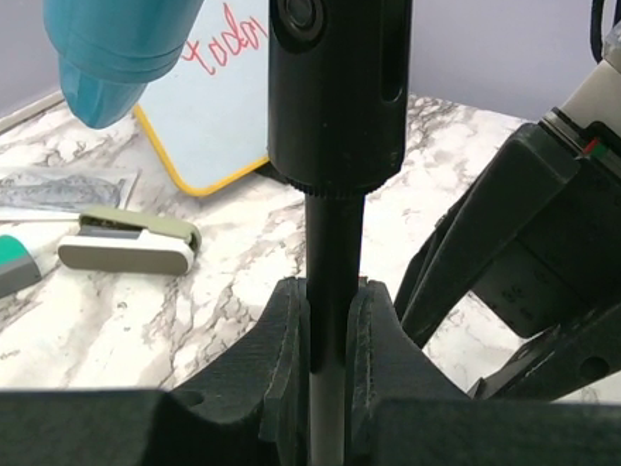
How much distance separates the camera from pixel (410, 150)?
a) 61.1 cm
b) 35.9 cm
Answer: a) 61.1 cm
How much distance separates the camera from pixel (27, 235)?
a) 50.0 cm
b) 97.2 cm
c) 13.3 cm
d) 25.8 cm
Answer: a) 50.0 cm
How much distance separates the camera from pixel (7, 93)?
a) 139.0 cm
b) 15.5 cm
c) 67.0 cm
d) 32.3 cm
Answer: c) 67.0 cm
How much distance separates the camera from pixel (47, 127)?
a) 103.7 cm
b) 64.4 cm
Answer: b) 64.4 cm
